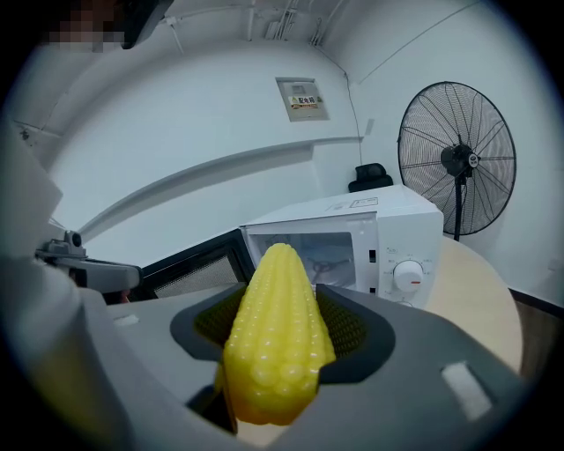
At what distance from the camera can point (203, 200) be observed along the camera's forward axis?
3.508 feet

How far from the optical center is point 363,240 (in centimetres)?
18.7

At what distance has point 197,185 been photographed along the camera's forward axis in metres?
1.041

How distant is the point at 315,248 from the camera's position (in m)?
0.544

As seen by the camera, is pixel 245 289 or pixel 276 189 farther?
pixel 276 189

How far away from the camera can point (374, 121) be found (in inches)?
41.61

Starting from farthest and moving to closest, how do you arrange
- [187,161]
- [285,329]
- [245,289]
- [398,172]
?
[398,172] → [187,161] → [245,289] → [285,329]

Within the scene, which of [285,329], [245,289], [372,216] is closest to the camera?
[285,329]

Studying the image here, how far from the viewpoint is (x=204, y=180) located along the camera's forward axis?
105.2 centimetres

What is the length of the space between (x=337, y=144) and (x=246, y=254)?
4.565ft

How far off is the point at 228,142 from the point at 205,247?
38.24 inches

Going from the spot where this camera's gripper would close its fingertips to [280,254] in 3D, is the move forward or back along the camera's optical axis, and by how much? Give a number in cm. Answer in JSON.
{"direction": "forward", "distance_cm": 2.2}

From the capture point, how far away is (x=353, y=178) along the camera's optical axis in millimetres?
1289

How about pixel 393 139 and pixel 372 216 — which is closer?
pixel 372 216

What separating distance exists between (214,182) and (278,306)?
4.039ft

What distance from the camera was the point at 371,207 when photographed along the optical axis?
0.181 m

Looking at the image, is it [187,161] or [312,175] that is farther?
[312,175]

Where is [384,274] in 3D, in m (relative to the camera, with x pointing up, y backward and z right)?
(-0.073, -0.151, 0.141)

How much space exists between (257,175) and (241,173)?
0.145 m

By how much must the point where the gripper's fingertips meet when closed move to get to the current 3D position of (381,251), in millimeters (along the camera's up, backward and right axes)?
(14, -42, 135)

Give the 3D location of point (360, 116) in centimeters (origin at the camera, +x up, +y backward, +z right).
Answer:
(117.6, -113.4, 87.4)

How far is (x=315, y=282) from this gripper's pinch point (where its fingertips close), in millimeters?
293

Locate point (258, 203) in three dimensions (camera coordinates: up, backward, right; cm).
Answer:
(16.3, -120.5, -22.0)

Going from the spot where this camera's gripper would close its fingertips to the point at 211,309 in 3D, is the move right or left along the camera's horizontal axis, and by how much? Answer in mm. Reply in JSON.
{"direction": "left", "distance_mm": 33}

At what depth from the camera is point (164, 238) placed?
1001 millimetres

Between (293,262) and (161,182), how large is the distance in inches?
53.21

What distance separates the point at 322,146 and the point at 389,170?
0.749m
